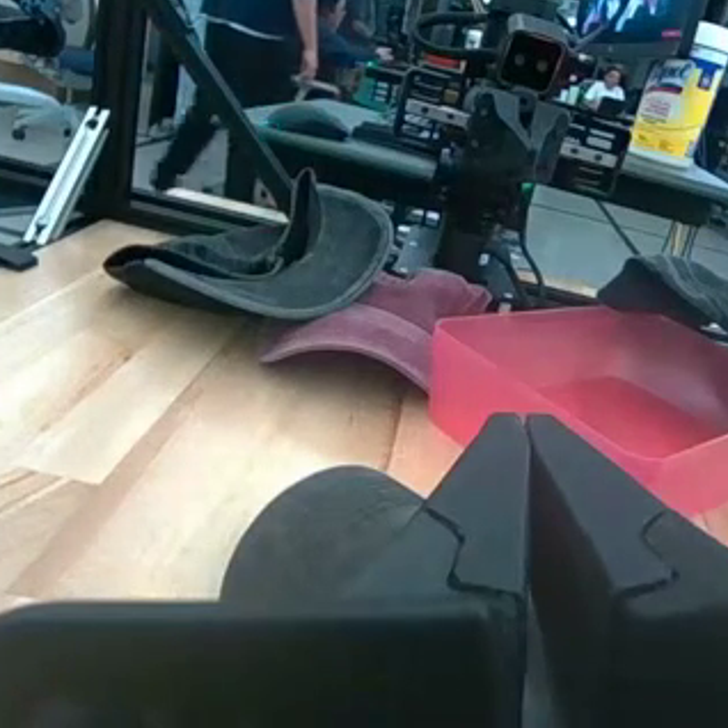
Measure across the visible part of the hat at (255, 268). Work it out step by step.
Physical span ≈ 17.5 cm
Edge pixels: (176, 301), (385, 215)
Span in the image = √((385 − 176)² + (301 − 215)²) = 226 px
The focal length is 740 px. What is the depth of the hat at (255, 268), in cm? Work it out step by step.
Distance = focal length × physical span / span in the image = 740 × 17.5 / 226 = 57.3 cm
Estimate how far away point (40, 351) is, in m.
0.48
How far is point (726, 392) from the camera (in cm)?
59.3
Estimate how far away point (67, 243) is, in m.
0.66
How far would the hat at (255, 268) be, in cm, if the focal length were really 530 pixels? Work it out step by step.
Distance = focal length × physical span / span in the image = 530 × 17.5 / 226 = 41.0 cm
